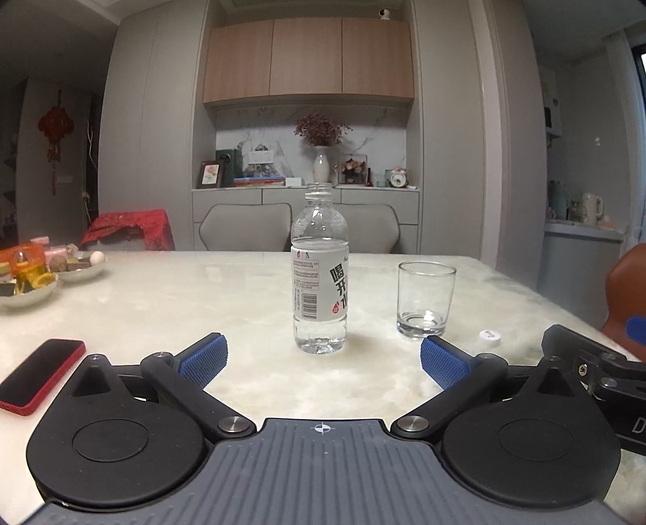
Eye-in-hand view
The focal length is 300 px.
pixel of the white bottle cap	(489, 335)
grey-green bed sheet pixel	no grey-green bed sheet visible
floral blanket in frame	no
